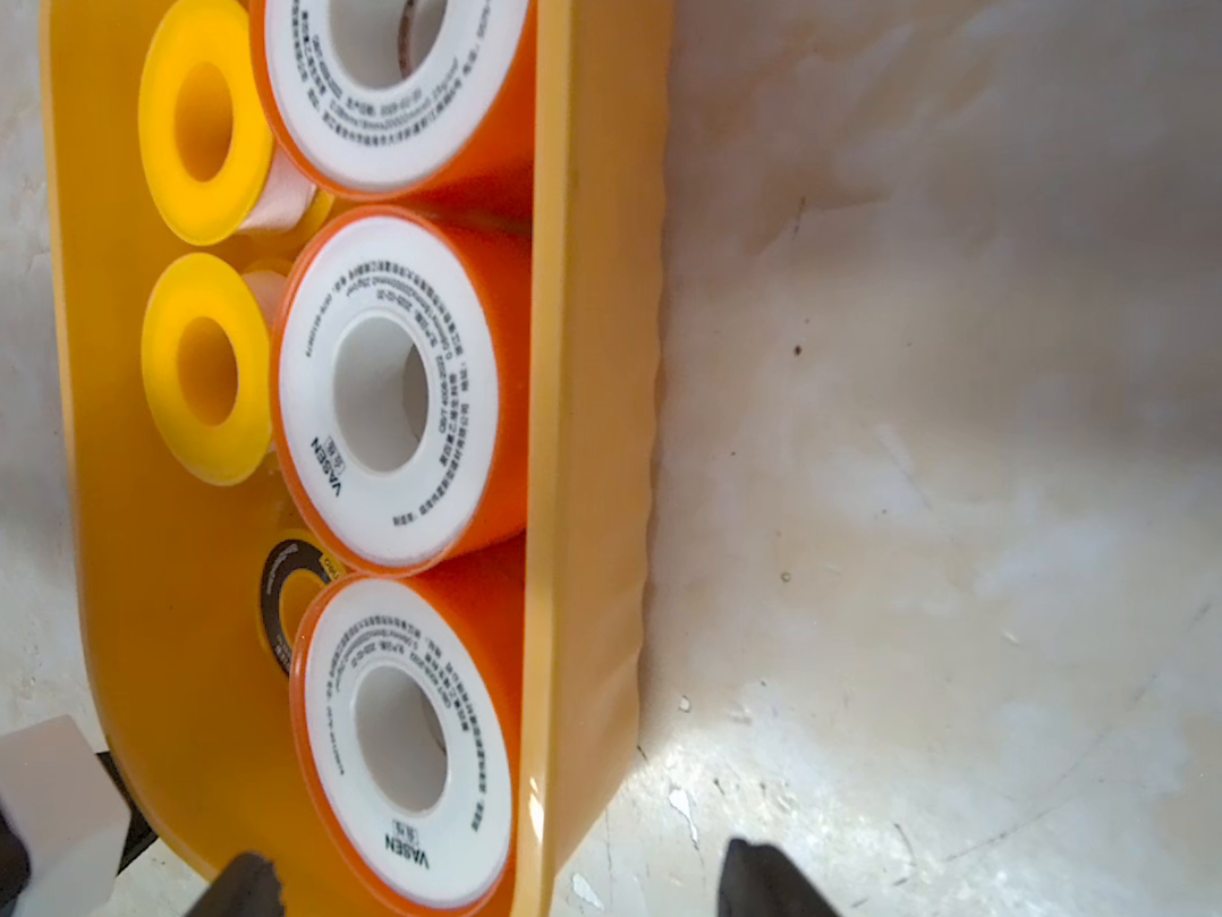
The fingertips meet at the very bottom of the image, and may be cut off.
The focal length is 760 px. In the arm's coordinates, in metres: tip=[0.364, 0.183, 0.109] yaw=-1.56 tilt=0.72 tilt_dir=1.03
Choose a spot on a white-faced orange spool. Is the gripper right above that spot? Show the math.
White-faced orange spool: at (404, 320)
Going straight down, the gripper lands at: (769, 665)
Gap right in the picture ≈ -0.059 m
Gap up in the picture ≈ 0.071 m
Picture right, in the arm's axes = (cos(yaw), sin(yaw)) = (cos(-1.56), sin(-1.56)) = (0.011, -1.000)
Picture up, in the arm's axes = (-sin(yaw), cos(yaw)) = (1.000, 0.011)
Move = gap right × picture right + gap up × picture up = -0.059 × (0.011, -1.000) + 0.071 × (1.000, 0.011) = (0.070, 0.060) m
New position = tip + move = (0.364, 0.183) + (0.070, 0.060) = (0.434, 0.243) m
Distance to move = √(0.070² + 0.060²) = 0.092 m
Lined up (within 0.02 m)? 0.092 ≥ 0.02, so no
